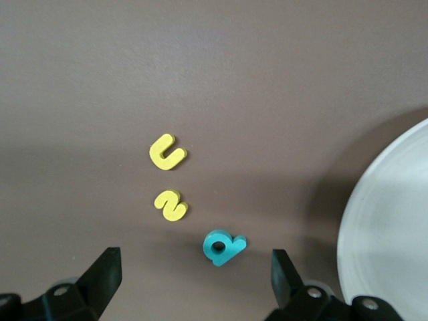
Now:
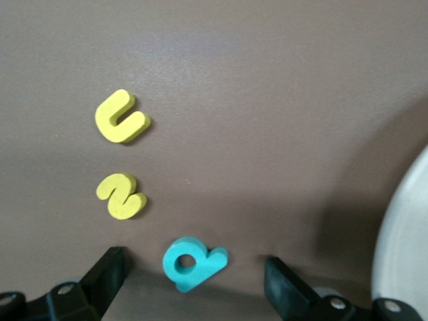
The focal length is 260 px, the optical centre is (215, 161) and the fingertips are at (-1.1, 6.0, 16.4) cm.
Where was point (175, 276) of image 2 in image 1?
[212, 256]
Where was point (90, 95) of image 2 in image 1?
[143, 137]
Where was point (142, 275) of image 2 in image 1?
[189, 257]
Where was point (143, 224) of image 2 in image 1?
[187, 223]
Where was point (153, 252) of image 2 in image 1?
[196, 241]
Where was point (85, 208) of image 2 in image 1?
[147, 214]
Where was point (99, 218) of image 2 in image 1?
[157, 221]
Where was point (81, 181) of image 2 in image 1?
[142, 197]
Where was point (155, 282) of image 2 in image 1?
[198, 261]
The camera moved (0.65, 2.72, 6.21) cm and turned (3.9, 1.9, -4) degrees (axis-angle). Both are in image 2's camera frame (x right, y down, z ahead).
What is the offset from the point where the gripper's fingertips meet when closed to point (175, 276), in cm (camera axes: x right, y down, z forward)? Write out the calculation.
Same point in image 1: (212, 256)
Lens distortion: small
With the camera's turn undone = (212, 256) rotated by (-3.9, -1.9, 4) degrees = (196, 276)
Shift in x = 196 - 175 = 21 px
Pixels from centre = 196 - 215 = -19 px
Depth = (focal length * move right - pixels from centre * move ahead) / shift = (260 * 0.65 - (-19) * 6.21) / 21 = (169 - (-117.99)) / 21 = 286.99 / 21 = 13.7 cm
Right of the camera = (x - centre x) * depth / focal length = (175 - 215) * 13.7 / 260 = -2.1 cm
Down from the camera = (y - centre y) * depth / focal length = (276 - 161) * 13.7 / 260 = 6.1 cm
From the fingertips = (right, down, depth) - fingertips = (-2.1, 6.1, 13.7) - (-1.1, 6.0, 16.4) = (-1.0, 0.1, -2.7) cm
Would the fingertips close on that exact spot? maybe
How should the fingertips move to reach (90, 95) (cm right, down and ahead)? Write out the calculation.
Same point in image 1: (143, 137)
Lens distortion: small
With the camera's turn undone = (143, 137) rotated by (-3.9, -1.9, 4) degrees = (135, 149)
Shift in y = 149 - 95 = 54 px
Pixels from centre = 149 - 161 = -12 px
Depth = (focal length * move down - pixels from centre * move ahead) / shift = (260 * 2.72 - (-12) * 6.21) / 54 = (707.2 - (-74.52)) / 54 = 781.72 / 54 = 14.5 cm
Right of the camera = (x - centre x) * depth / focal length = (90 - 215) * 14.5 / 260 = -7.0 cm
Down from the camera = (y - centre y) * depth / focal length = (95 - 161) * 14.5 / 260 = -3.7 cm
From the fingertips = (right, down, depth) - fingertips = (-7.0, -3.7, 14.5) - (-1.1, 6.0, 16.4) = (-5.9, -9.7, -1.9) cm
Would the fingertips close on that exact spot? no
